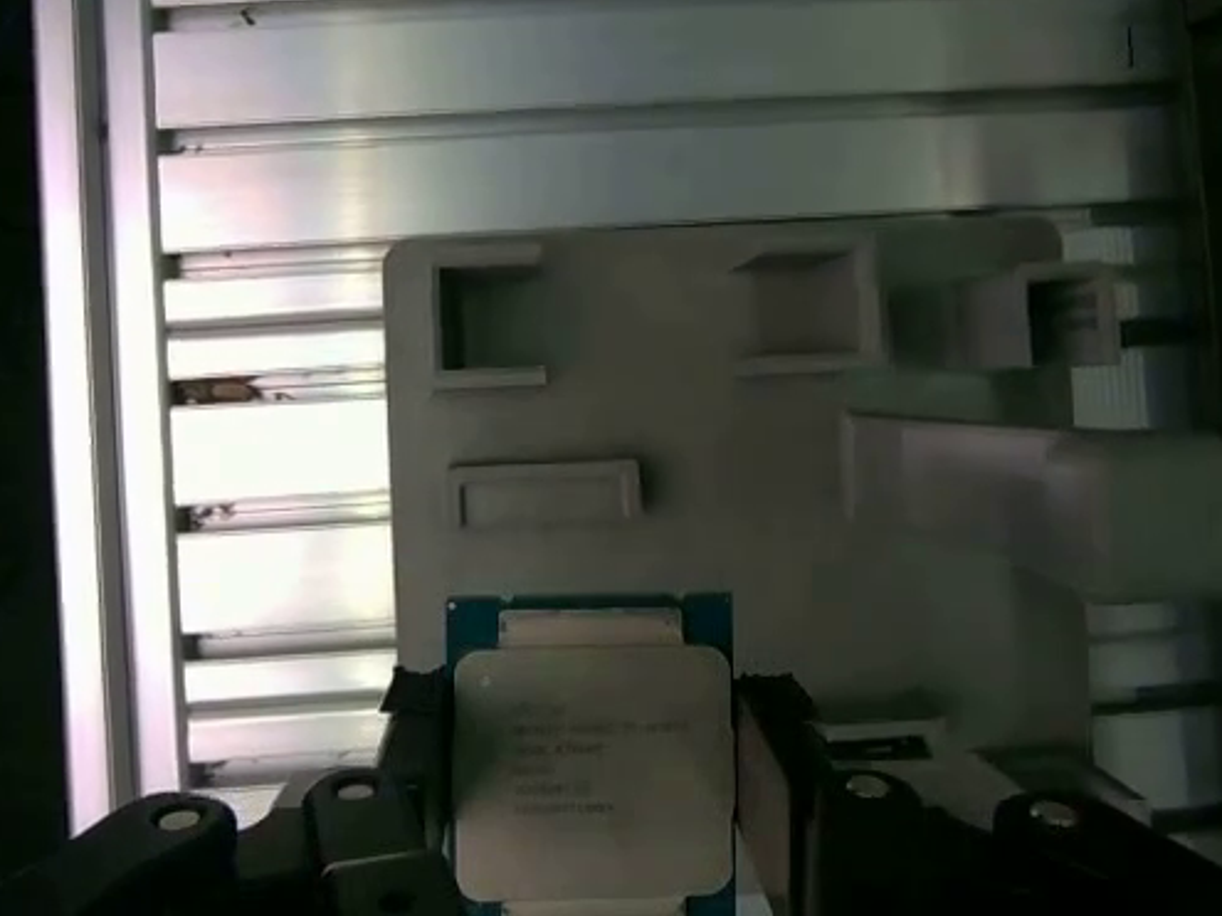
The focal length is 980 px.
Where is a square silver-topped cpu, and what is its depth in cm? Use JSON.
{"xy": [593, 751], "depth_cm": 14.1}
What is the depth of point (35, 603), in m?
1.10
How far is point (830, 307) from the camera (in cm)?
29.4
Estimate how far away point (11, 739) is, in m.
1.10
